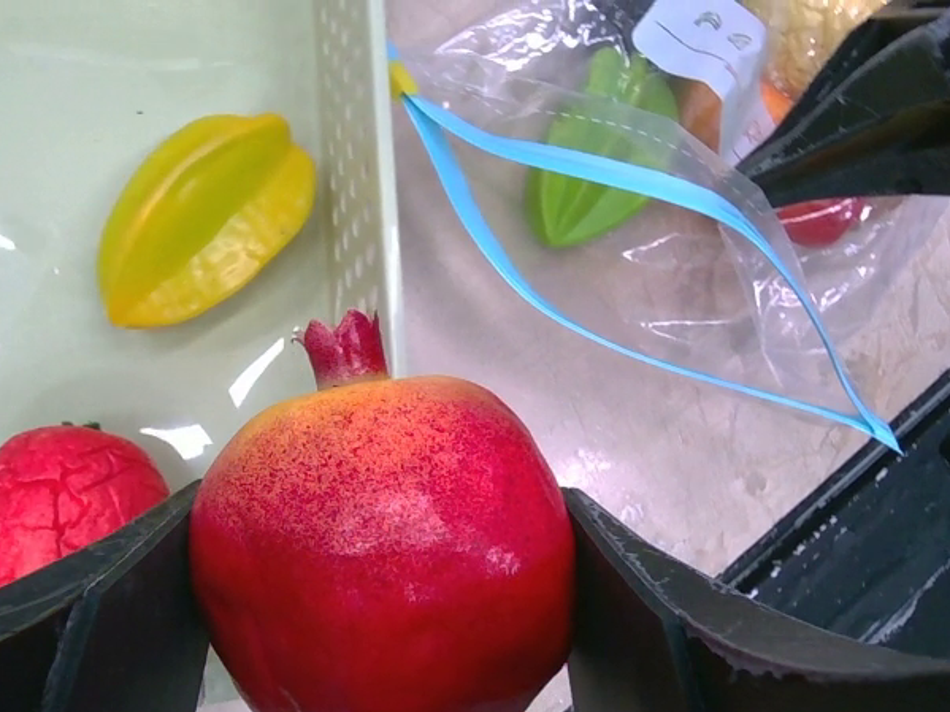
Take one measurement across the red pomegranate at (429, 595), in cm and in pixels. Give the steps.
Real span ≈ 6.5 cm
Opposite edges: (223, 452), (550, 679)
Span in the image = √((550 - 223)² + (679 - 452)²) = 398 px
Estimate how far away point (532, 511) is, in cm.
10.9
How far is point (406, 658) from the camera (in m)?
0.096
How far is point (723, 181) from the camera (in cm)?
26.0
